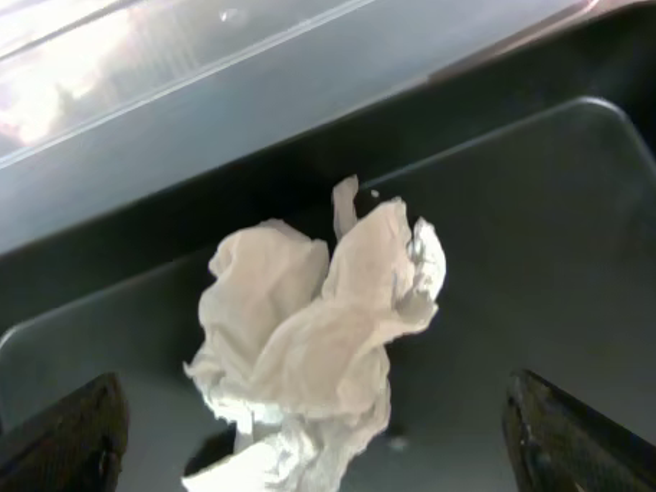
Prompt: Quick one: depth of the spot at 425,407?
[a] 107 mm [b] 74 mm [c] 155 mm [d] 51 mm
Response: c

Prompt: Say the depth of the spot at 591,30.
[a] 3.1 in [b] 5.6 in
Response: b

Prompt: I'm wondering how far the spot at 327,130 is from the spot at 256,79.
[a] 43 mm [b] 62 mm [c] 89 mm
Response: b

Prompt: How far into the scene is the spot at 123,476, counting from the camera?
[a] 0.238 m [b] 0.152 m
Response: b

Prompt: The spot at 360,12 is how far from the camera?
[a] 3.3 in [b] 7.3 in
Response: b

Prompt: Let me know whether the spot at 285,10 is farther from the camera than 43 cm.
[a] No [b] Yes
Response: a

